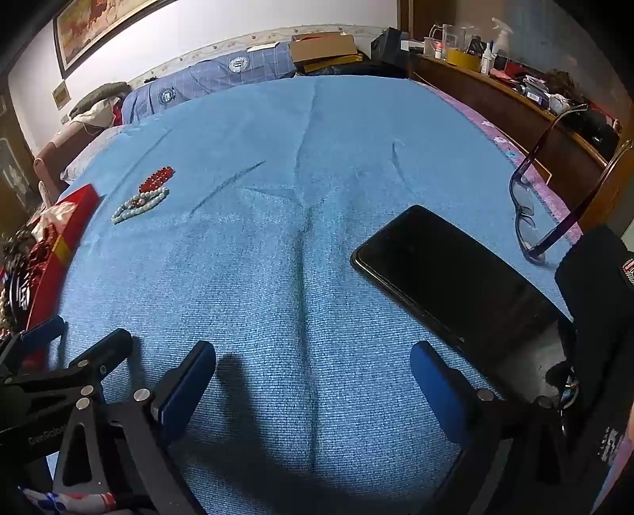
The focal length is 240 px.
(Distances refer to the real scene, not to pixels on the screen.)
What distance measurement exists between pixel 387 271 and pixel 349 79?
0.555m

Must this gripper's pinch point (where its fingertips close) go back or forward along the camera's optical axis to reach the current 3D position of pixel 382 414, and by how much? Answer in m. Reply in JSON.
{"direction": "back", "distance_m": 0.032}

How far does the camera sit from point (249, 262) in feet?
0.501

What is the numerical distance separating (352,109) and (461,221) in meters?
0.254

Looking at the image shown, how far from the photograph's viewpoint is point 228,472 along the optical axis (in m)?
0.083

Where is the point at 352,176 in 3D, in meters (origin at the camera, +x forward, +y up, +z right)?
(0.199, 0.086, 0.035)

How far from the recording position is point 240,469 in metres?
0.084

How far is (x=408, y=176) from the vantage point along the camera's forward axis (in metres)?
0.197

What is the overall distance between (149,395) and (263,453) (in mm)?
60

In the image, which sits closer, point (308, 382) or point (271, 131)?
point (308, 382)

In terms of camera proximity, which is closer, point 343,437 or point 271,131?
point 343,437

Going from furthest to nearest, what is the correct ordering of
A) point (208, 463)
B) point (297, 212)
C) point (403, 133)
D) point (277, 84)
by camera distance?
point (277, 84), point (403, 133), point (297, 212), point (208, 463)

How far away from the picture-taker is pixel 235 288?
0.467ft

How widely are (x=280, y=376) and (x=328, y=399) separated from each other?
0.086 feet

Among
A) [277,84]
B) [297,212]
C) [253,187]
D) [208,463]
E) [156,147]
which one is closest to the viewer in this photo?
[208,463]

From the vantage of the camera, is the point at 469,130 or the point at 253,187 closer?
the point at 253,187

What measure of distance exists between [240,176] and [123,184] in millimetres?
205

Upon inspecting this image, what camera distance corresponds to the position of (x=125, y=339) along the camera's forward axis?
115 mm

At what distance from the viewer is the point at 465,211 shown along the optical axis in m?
0.170

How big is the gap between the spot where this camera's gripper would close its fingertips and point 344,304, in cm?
2.6

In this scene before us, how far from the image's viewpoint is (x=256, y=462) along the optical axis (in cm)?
8.7

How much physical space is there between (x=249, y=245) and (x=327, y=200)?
0.069 meters

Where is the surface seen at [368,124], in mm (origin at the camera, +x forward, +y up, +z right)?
(265, 193, 72)

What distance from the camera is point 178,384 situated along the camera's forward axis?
0.071 m

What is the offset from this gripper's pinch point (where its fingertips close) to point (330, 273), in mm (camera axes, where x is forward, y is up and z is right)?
(15, 37, 10)

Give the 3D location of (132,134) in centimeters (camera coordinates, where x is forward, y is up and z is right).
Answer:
(41.3, 35.5, -45.6)

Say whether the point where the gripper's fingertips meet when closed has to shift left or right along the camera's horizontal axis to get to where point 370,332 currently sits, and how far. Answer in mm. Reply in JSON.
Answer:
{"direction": "right", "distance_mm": 29}
